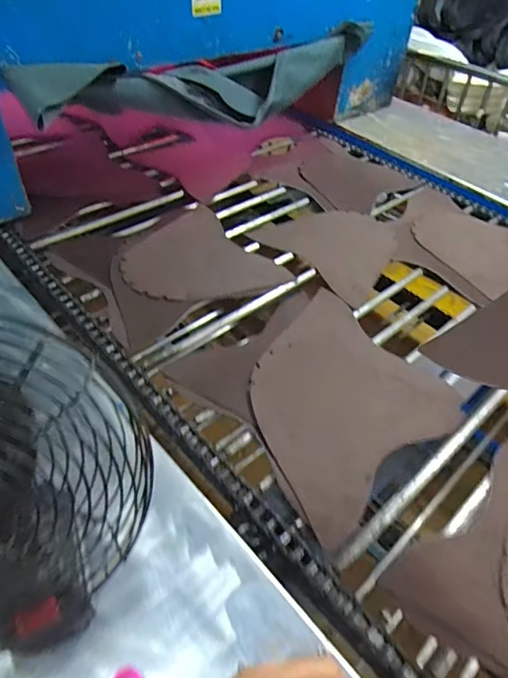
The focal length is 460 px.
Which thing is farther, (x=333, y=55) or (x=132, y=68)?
(x=333, y=55)

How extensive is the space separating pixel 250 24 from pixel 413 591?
965 millimetres

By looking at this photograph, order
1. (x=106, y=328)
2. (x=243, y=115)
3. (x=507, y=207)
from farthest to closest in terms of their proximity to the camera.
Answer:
(x=507, y=207)
(x=243, y=115)
(x=106, y=328)

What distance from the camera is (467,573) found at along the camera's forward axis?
460mm

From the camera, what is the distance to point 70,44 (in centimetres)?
70.7

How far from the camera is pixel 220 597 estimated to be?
1.386 ft

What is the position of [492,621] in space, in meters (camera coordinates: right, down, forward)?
(0.226, 0.267, 0.436)

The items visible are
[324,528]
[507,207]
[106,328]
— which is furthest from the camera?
[507,207]

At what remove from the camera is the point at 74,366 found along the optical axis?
11.87 inches

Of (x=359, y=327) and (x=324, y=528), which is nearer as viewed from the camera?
(x=324, y=528)

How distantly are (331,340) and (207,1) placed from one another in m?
0.627

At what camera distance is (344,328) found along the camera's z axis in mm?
696

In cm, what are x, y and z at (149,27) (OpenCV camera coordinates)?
(-17.3, -51.4, 76.1)

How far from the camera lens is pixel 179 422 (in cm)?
57.7

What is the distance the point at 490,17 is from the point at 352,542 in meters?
1.748

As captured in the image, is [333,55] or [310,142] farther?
[310,142]

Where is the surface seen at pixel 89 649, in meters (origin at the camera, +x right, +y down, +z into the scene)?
(-0.138, 0.261, 0.389)

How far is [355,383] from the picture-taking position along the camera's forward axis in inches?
24.40

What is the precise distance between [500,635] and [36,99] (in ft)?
2.718

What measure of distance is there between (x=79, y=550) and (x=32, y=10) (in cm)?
71.9

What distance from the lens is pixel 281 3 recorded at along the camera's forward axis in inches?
35.83

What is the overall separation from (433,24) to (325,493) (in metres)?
1.695

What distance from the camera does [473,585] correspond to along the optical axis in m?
0.453
